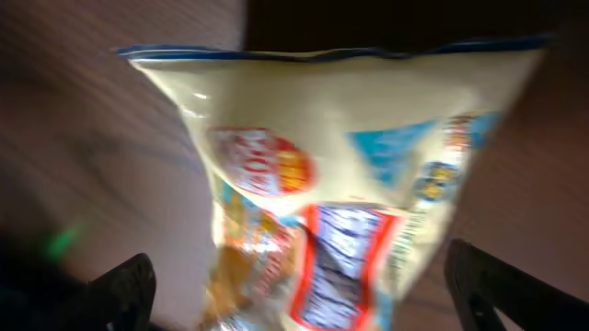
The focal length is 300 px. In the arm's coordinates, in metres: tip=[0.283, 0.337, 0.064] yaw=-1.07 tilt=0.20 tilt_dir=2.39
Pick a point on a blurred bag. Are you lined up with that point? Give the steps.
Blurred bag: at (340, 165)
Where the gripper would land: (312, 192)
Error right in the image ≈ 0.012 m
Error up in the image ≈ 0.015 m
Image right, in the arm's axes = (cos(yaw), sin(yaw)) = (cos(-1.07), sin(-1.07)) = (0.480, -0.877)
Image up, in the arm's axes = (-sin(yaw), cos(yaw)) = (0.877, 0.480)
Move = error right × image right + error up × image up = 0.012 × (0.480, -0.877) + 0.015 × (0.877, 0.480) = (0.019, -0.003) m
Goal = tip + move = (0.283, 0.337) + (0.019, -0.003) = (0.302, 0.334) m
Distance to move = √(0.019² + (-0.003)²) = 0.019 m
Lined up (within 0.02 m)? 0.019 < 0.02, so yes
